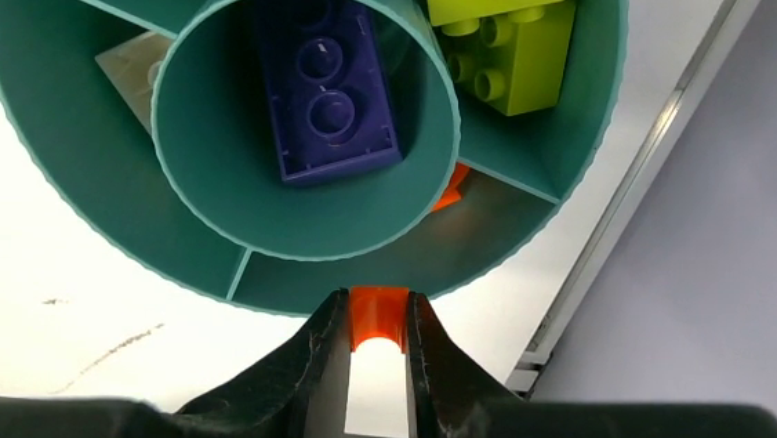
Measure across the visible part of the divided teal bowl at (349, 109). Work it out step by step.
Physical size ≈ 14.7 cm
Edge pixels: (7, 109), (612, 109)
Apparent size = 612 − 7 = 605 px
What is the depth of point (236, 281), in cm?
16.2
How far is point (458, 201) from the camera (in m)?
0.196
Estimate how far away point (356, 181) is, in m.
0.149
